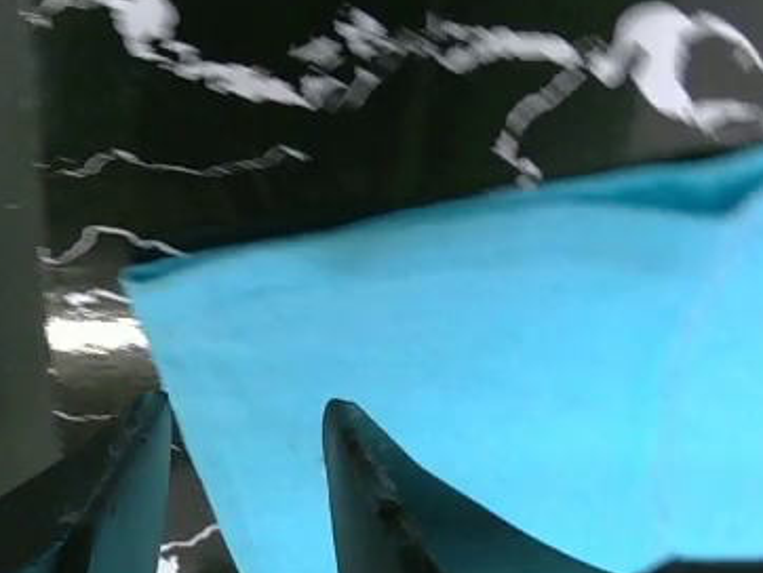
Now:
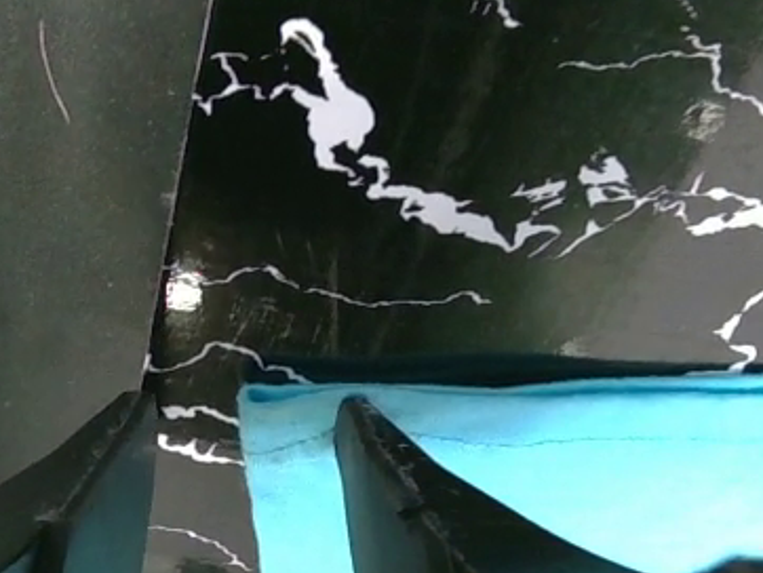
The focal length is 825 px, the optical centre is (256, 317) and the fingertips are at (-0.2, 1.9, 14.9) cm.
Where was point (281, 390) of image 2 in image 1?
[158, 267]
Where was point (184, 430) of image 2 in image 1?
[88, 316]
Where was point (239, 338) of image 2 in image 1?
[112, 220]
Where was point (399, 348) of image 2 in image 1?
[245, 209]
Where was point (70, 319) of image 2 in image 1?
out of view
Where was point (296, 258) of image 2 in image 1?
[141, 140]
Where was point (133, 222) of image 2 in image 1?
[8, 134]
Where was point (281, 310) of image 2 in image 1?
[141, 190]
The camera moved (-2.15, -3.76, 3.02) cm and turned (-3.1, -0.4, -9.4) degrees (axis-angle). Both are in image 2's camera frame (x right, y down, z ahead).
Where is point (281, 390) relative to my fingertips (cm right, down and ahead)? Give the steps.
In image 1: (158, 267)
Lens distortion: small
Without the rotation = (158, 267) rotated by (3.1, 0.4, 9.4) degrees = (176, 207)
Disparity in y = 207 - 390 = -183 px
Pixels from centre = 207 - 317 = -110 px
Depth = (focal length * move down - pixels from centre * move ahead) / disparity = (825 * (-3.76) - (-110) * 3.02) / (-183) = (-3102 - (-332.2)) / (-183) = -2769.8 / (-183) = 15.1 cm
Right of the camera = (x - centre x) * depth / focal length = (281 - 256) * 15.1 / 825 = 0.5 cm
Down from the camera = (y - centre y) * depth / focal length = (390 - 317) * 15.1 / 825 = 1.3 cm
Offset = (right, down, depth) - fingertips = (0.5, 1.3, 15.1) - (-0.2, 1.9, 14.9) = (0.7, -0.6, 0.2) cm
If I closed now, would that point be between the fingertips? maybe
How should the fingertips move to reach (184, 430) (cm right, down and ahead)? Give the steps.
In image 1: (88, 316)
Lens distortion: small
Without the rotation = (88, 316) rotated by (3.1, 0.4, 9.4) degrees = (100, 245)
Disparity in y = 245 - 430 = -185 px
Pixels from centre = 245 - 317 = -72 px
Depth = (focal length * move down - pixels from centre * move ahead) / disparity = (825 * (-3.76) - (-72) * 3.02) / (-185) = (-3102 - (-217.44)) / (-185) = -2884.56 / (-185) = 15.6 cm
Right of the camera = (x - centre x) * depth / focal length = (184 - 256) * 15.6 / 825 = -1.4 cm
Down from the camera = (y - centre y) * depth / focal length = (430 - 317) * 15.6 / 825 = 2.1 cm
Offset = (right, down, depth) - fingertips = (-1.4, 2.1, 15.6) - (-0.2, 1.9, 14.9) = (-1.2, 0.2, 0.7) cm
If I closed now, would that point be between the fingertips? yes
